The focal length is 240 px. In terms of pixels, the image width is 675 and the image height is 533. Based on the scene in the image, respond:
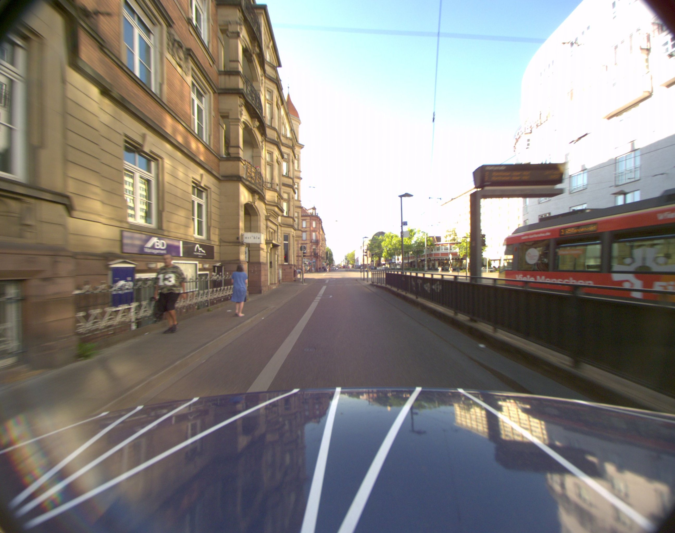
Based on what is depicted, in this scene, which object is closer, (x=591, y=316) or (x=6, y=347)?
(x=6, y=347)

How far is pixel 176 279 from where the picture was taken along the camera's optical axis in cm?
532

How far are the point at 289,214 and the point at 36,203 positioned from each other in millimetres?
20345

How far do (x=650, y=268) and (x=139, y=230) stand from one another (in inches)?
540

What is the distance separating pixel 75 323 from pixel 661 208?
42.9 feet

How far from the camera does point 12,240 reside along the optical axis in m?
3.14

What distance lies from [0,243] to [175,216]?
16.6 ft

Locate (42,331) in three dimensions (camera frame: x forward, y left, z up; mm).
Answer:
(3381, 4230, -885)

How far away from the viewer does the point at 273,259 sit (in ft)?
55.1

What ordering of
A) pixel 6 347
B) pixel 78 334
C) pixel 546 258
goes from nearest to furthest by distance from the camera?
pixel 6 347
pixel 78 334
pixel 546 258

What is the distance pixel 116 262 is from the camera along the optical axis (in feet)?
18.6

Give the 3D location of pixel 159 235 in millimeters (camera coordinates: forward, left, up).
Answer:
(7052, 5331, 986)

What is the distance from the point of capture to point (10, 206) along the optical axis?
3.13 metres

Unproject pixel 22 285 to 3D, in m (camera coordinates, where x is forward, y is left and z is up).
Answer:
(3.19, 4.25, -0.22)

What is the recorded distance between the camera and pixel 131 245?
19.9 feet

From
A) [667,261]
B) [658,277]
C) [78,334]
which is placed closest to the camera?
[78,334]

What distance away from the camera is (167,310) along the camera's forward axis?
5.12 metres

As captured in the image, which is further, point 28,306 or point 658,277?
point 658,277

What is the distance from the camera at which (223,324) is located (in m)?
6.66

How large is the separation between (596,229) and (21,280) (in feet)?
43.1

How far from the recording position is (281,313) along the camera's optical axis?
8.86m

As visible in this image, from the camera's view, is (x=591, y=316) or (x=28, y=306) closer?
(x=28, y=306)

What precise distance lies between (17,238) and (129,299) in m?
3.01
